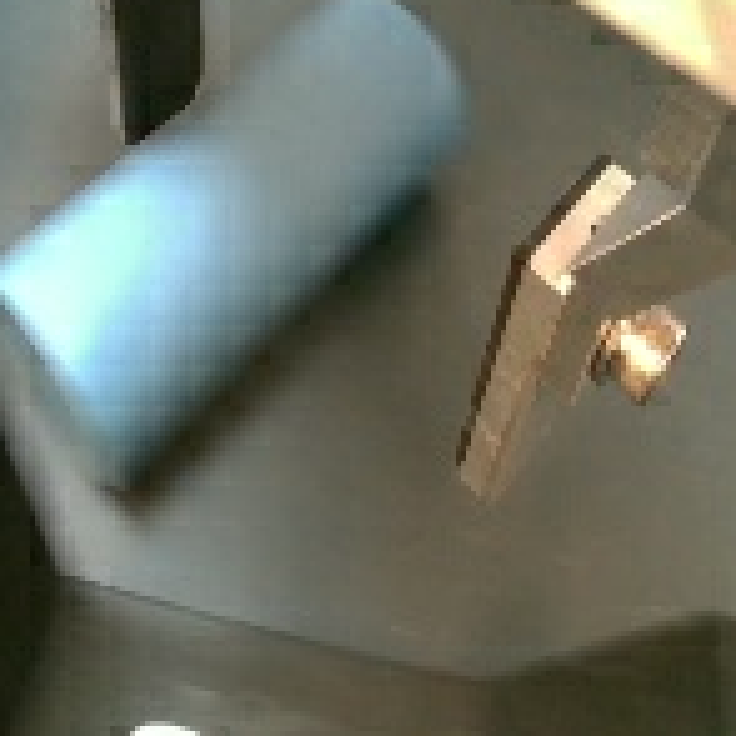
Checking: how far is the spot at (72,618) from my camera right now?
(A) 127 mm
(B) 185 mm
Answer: A
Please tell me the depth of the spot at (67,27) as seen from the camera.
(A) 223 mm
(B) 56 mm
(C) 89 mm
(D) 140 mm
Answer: A
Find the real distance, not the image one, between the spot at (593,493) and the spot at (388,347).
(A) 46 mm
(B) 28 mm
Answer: A
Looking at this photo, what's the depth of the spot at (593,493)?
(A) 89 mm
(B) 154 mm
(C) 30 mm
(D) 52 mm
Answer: B
